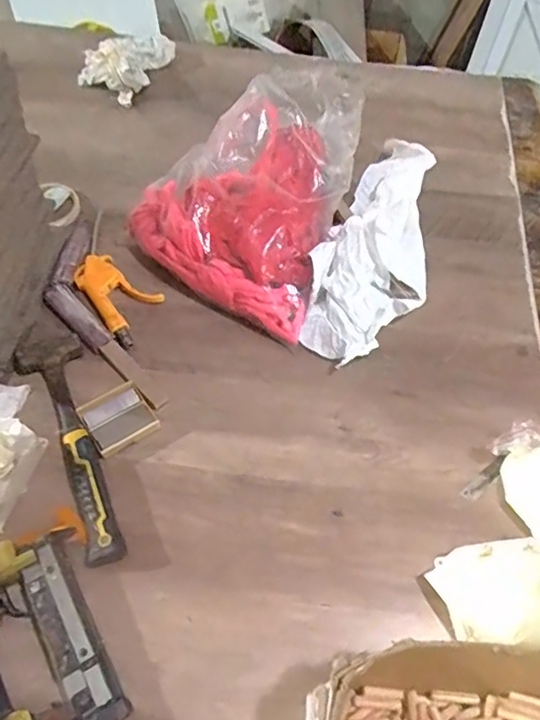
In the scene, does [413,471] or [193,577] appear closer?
[193,577]

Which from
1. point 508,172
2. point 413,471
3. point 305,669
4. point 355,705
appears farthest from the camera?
point 508,172

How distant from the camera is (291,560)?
562mm

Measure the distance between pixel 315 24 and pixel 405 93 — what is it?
3.706 feet

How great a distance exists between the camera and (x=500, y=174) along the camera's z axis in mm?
873

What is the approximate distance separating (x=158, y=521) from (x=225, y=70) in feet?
2.34

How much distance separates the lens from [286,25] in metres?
1.92

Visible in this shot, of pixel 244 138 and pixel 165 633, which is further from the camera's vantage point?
pixel 244 138

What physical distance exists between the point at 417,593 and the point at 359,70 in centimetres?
89.5

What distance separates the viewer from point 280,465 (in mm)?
616

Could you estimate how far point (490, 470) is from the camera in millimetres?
617

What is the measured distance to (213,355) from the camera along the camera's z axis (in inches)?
27.39

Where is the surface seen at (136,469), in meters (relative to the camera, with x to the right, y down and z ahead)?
(-0.145, 0.119, 0.606)

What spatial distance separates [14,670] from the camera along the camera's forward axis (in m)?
0.50

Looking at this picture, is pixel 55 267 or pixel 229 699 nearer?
pixel 229 699

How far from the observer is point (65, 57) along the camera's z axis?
2.823 feet

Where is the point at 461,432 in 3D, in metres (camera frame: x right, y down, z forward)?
(0.220, 0.083, 0.640)

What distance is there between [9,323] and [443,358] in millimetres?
517

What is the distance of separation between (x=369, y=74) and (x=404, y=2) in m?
1.10

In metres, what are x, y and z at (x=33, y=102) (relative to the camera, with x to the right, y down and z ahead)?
(-0.353, -0.385, 0.834)

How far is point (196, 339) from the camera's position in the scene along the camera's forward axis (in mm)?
711

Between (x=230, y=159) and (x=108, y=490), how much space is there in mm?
435

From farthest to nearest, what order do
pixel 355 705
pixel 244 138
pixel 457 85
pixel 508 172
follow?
pixel 457 85 → pixel 508 172 → pixel 244 138 → pixel 355 705
